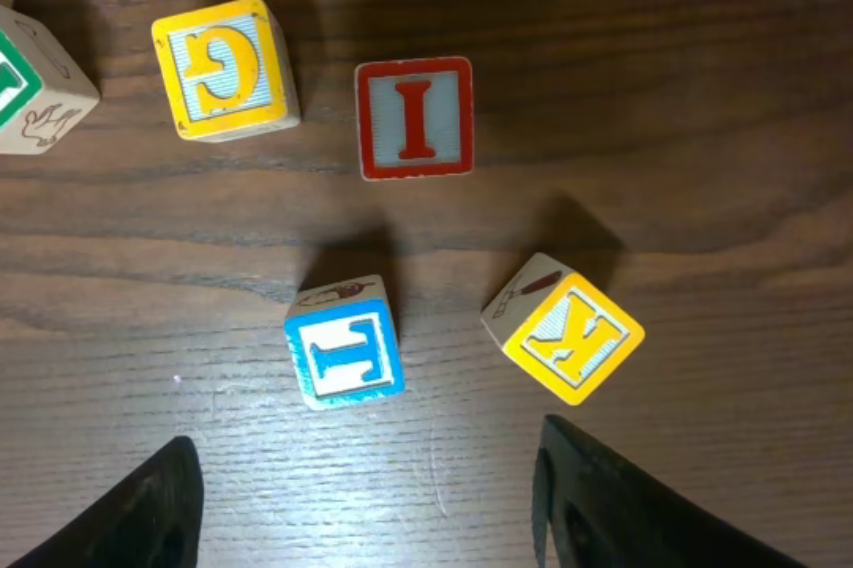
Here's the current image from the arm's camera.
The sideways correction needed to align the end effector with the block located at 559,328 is 6 centimeters right.
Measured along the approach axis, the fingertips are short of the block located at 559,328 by 6 centimeters.
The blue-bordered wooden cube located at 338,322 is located 6 centimeters from the end effector's fingertips.
